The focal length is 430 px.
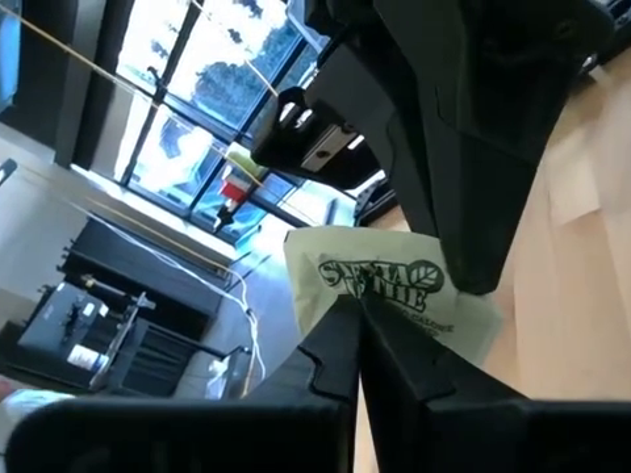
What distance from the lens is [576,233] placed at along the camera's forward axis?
0.390 meters

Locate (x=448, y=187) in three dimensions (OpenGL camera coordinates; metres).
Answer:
(0.033, 0.012, -0.104)

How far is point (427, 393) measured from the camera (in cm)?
6.0

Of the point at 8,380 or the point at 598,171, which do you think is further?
the point at 8,380

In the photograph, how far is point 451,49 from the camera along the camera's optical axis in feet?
0.342

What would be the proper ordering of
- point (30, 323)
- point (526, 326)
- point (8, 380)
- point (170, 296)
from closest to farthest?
point (526, 326), point (30, 323), point (8, 380), point (170, 296)

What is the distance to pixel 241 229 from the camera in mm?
5013

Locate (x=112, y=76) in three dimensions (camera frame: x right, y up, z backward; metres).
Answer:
(-1.722, 1.354, -3.610)

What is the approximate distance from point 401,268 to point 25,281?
183.34 inches

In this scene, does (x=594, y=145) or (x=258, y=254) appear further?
(x=258, y=254)

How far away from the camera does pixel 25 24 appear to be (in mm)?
3335

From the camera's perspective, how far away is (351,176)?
0.214m

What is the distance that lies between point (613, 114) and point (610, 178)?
0.079m

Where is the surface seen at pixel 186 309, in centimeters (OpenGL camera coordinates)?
(-133.0, -74.9, -436.6)

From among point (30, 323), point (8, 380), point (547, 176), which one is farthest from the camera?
point (8, 380)

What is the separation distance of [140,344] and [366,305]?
390.2cm

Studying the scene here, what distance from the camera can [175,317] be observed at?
167.76 inches

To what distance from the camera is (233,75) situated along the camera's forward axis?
3610 millimetres

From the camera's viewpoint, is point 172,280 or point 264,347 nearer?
point 264,347

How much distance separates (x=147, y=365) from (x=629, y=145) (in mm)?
3873

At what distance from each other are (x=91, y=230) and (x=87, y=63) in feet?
5.311

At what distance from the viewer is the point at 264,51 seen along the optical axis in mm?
3449

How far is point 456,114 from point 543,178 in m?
0.418
